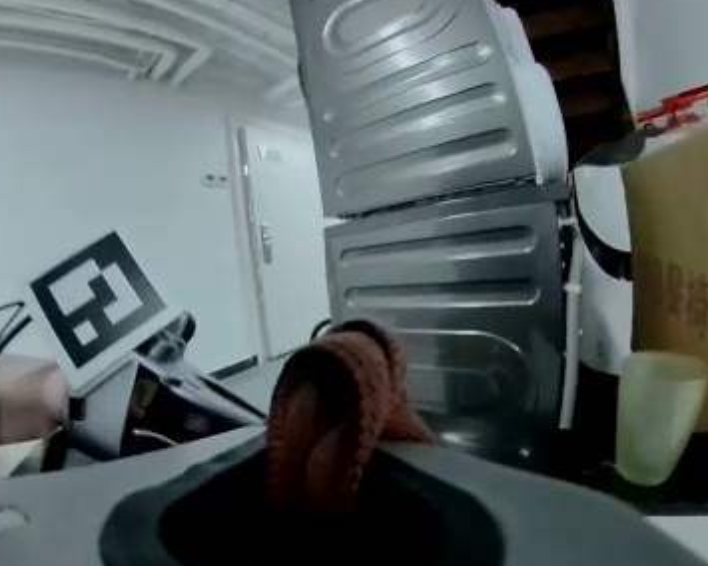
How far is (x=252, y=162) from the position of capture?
230.8 centimetres

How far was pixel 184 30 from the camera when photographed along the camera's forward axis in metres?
1.35

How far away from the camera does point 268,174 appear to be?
2.45m

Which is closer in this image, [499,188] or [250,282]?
[499,188]

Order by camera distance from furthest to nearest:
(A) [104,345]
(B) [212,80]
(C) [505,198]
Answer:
(B) [212,80] → (C) [505,198] → (A) [104,345]

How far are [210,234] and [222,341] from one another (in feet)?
2.64

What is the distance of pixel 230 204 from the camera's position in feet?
7.12

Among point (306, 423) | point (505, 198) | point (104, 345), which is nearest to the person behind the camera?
point (306, 423)

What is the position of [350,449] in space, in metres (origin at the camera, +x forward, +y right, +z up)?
(0.080, 0.000, -0.047)

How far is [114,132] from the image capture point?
1.42 meters

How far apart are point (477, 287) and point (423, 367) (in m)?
0.21

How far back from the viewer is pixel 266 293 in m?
2.36

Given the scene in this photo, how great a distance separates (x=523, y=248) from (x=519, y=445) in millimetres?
352

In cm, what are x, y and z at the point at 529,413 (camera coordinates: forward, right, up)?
(54.4, 35.2, -25.3)

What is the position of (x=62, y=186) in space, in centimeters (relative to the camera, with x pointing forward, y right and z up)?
(117.9, -160.9, 56.1)

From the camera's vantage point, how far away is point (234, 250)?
2.19 metres

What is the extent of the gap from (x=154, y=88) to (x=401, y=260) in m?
2.23

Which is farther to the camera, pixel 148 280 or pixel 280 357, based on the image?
pixel 280 357

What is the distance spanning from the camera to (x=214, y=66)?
1926 millimetres

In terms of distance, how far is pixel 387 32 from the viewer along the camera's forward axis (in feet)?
1.86

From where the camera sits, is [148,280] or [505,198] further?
[505,198]

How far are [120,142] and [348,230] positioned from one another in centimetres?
180.2

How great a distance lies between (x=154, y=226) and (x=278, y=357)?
4.699 feet
